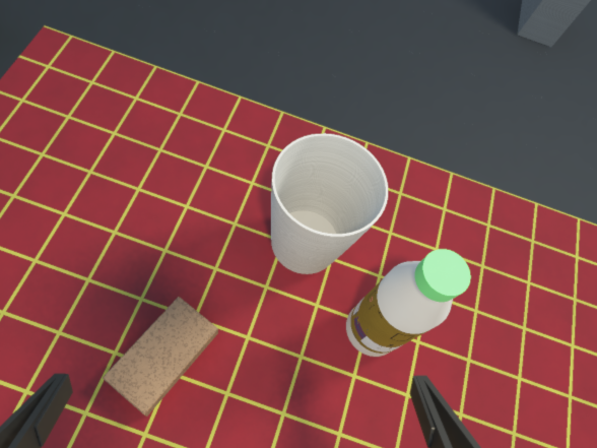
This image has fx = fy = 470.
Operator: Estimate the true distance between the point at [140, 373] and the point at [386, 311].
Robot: 189mm.
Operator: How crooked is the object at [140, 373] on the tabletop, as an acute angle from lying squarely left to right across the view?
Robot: 53 degrees.
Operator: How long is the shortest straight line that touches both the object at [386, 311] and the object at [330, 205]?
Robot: 33mm.
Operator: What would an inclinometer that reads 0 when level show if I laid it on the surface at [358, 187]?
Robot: 84 degrees.
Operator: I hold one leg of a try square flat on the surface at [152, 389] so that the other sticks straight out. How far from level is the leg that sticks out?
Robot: 90 degrees.
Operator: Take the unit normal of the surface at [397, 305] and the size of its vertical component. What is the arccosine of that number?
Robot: 69 degrees.
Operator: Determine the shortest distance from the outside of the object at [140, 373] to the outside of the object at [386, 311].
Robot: 111mm.
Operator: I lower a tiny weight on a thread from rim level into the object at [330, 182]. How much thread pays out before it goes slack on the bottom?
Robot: 103mm.
